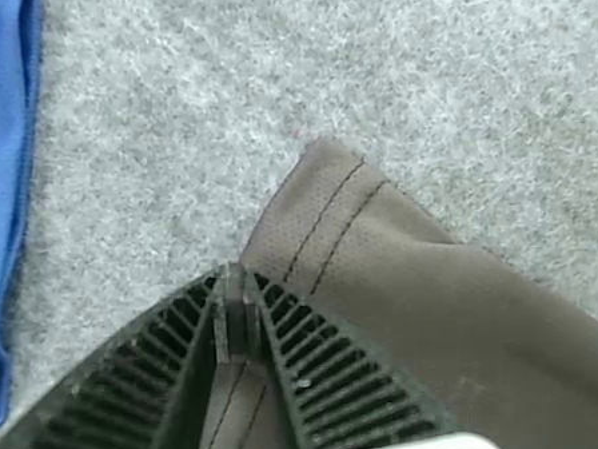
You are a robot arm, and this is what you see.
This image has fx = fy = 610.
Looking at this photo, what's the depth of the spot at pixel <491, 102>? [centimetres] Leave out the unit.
15.0
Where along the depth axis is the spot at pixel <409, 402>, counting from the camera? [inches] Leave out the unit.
3.5
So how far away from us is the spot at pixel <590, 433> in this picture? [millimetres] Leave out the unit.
149
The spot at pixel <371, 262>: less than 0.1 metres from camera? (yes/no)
No
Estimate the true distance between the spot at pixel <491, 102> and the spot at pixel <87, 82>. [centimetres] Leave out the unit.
9.7
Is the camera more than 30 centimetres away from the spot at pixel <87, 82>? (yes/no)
No
